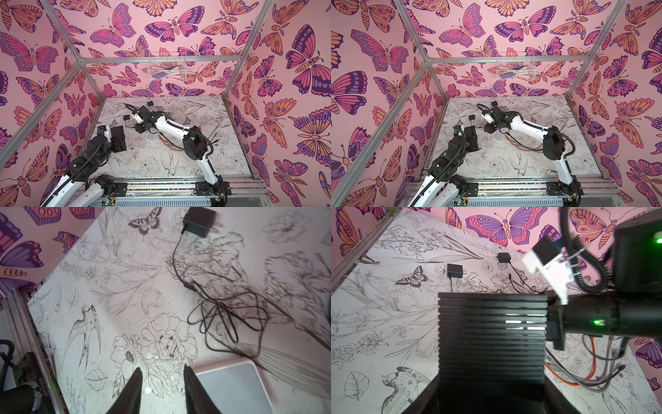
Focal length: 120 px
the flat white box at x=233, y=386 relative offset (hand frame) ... Right by 4.0 inches, then down by 3.1 inches, then forward by 1.5 inches
